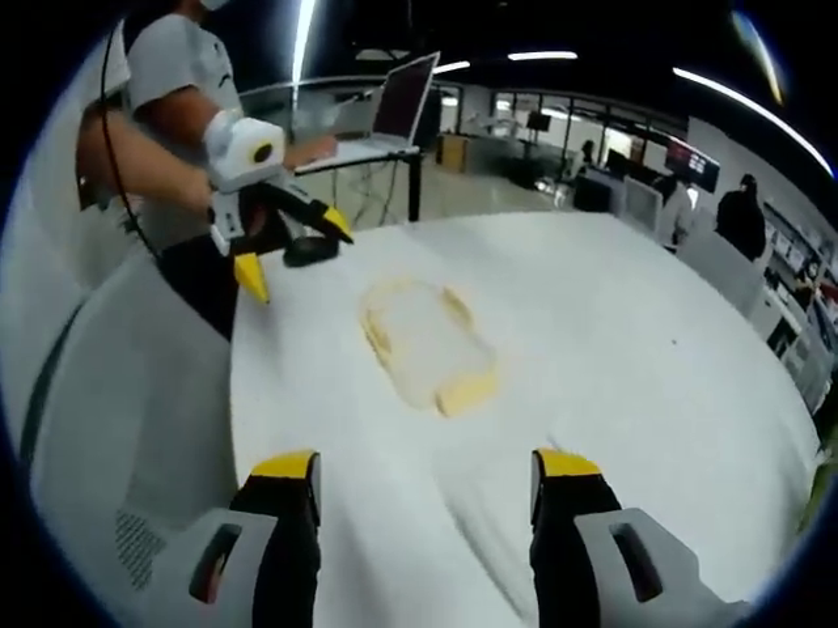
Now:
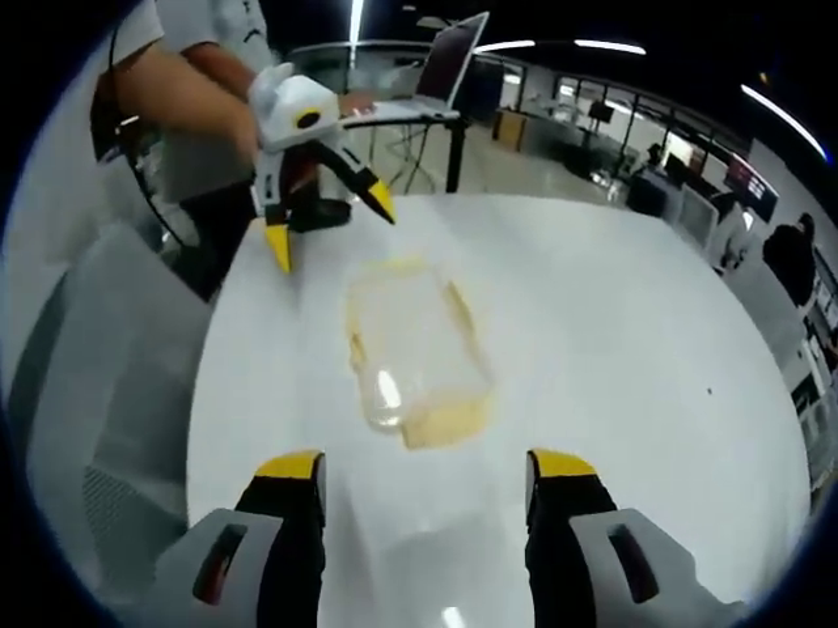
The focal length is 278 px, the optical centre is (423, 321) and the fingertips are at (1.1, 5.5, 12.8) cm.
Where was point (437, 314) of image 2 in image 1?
[439, 315]
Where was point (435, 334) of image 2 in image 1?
[441, 330]
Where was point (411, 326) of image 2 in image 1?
[421, 326]
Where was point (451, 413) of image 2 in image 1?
[469, 387]
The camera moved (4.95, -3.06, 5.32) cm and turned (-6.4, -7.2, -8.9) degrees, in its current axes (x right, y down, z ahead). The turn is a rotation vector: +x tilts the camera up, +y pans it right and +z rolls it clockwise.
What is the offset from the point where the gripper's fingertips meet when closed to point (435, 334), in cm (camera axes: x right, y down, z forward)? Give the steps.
Same point in image 1: (441, 330)
Lens distortion: small
Without the rotation = (441, 330) rotated by (6.4, 7.2, 8.9) degrees = (477, 304)
Disparity in x = 477 - 435 = 42 px
Pixels from centre = 477 - 423 = 54 px
Depth = (focal length * move right - pixels from centre * move ahead) / disparity = (278 * 4.95 - 54 * 5.32) / 42 = (1376.1 - 287.28) / 42 = 1088.82 / 42 = 25.9 cm
Right of the camera = (x - centre x) * depth / focal length = (435 - 423) * 25.9 / 278 = 1.1 cm
Down from the camera = (y - centre y) * depth / focal length = (334 - 321) * 25.9 / 278 = 1.2 cm
From the fingertips = (right, down, depth) - fingertips = (1.1, 1.2, 25.9) - (1.1, 5.5, 12.8) = (0.0, -4.3, 13.1) cm
Would the fingertips close on that exact spot? no
